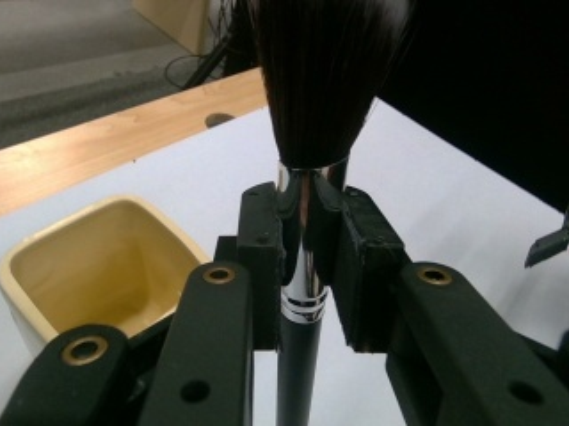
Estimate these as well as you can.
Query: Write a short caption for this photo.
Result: Robot gripper holding a brush over a white table
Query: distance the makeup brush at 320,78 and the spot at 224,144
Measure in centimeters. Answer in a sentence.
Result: It's about 39.2 centimeters.
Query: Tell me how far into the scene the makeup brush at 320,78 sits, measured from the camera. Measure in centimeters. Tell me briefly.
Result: Roughly 7.3 centimeters.
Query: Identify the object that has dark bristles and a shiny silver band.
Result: It is a brush, likely a makeup brush.
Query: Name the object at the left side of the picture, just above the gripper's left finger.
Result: It is an empty pale yellow container with a squarish opening.
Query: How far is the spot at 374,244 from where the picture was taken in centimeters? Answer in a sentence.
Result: The depth is 8.0 centimeters.
